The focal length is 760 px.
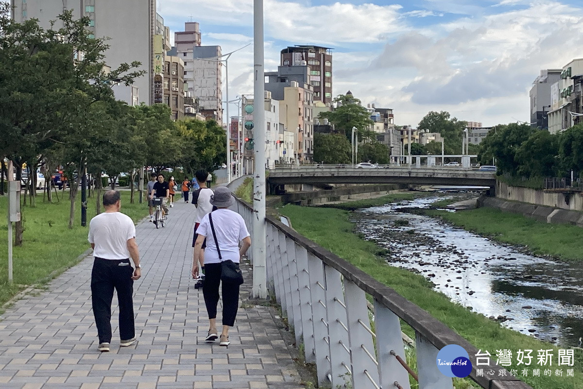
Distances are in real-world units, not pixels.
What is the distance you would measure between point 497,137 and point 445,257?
3445 cm

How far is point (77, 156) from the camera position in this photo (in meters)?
27.1

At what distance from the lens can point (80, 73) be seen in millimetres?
21984

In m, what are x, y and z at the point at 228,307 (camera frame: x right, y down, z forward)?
(-0.65, 1.16, 7.80)

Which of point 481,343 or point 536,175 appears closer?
point 481,343

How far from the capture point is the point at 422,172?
241 feet

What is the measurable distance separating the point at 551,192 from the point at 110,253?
5057 centimetres

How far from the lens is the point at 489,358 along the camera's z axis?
9.31 ft

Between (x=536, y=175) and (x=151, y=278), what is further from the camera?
(x=536, y=175)

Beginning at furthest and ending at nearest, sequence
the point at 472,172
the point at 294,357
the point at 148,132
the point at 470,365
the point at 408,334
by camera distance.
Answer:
the point at 472,172, the point at 148,132, the point at 408,334, the point at 294,357, the point at 470,365

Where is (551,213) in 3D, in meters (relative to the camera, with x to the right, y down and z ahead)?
(17.54, 1.26, 51.16)

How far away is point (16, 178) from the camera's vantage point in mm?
23484

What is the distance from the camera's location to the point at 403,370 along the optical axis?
416 centimetres

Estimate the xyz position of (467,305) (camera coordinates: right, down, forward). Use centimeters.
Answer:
(540, 340, 2334)

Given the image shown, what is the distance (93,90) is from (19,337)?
14182 millimetres

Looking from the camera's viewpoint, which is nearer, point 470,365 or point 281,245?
point 470,365

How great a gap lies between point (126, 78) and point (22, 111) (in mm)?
9750

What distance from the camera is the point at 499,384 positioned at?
2.54m

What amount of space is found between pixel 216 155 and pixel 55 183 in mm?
19870

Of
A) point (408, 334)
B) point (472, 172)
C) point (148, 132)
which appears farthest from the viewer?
point (472, 172)

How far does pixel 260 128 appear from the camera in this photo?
11.3 metres

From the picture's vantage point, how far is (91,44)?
23.0 meters

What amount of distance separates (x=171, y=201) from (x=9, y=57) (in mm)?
20592
